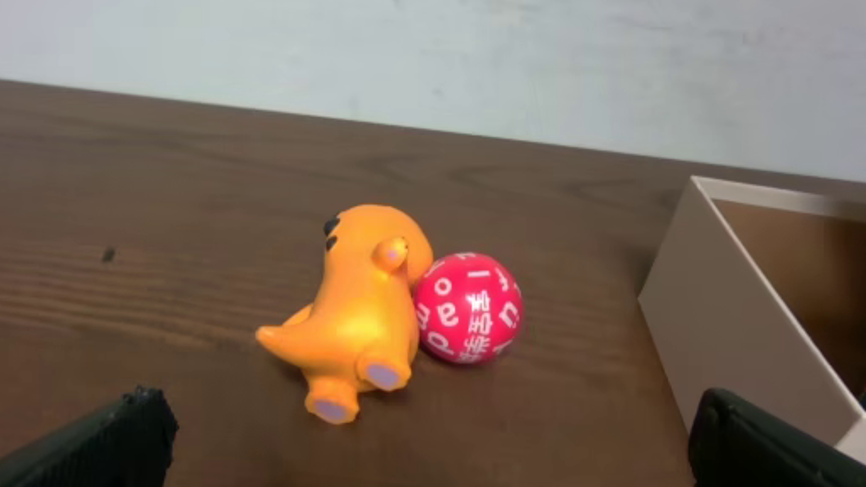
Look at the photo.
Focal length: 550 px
In this photo, is the gripper on the left or the right side of the red numbered ball?
left

How should the gripper move laterally to back off from the orange dinosaur: to the right or to the left?
right

